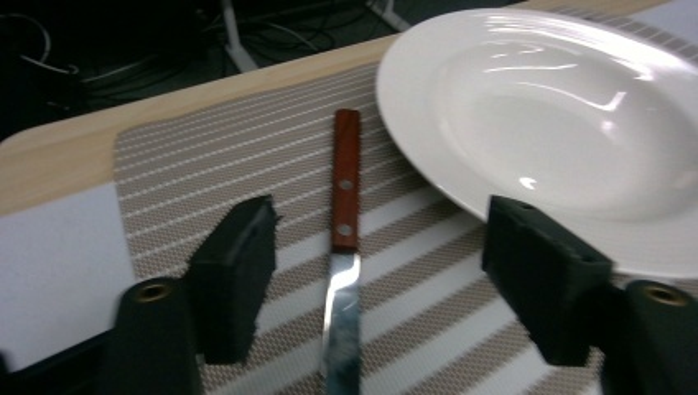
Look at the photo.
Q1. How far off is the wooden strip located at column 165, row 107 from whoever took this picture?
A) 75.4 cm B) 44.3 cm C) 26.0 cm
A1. C

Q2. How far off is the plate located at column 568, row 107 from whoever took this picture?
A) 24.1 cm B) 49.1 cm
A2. A

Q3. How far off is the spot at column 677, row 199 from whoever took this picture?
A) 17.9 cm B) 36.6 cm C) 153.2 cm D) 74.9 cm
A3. A

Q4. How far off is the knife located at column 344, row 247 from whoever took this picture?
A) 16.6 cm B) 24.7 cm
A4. A

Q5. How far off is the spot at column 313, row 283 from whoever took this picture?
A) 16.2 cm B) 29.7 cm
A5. A

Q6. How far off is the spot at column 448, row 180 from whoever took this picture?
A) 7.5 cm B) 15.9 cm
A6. B

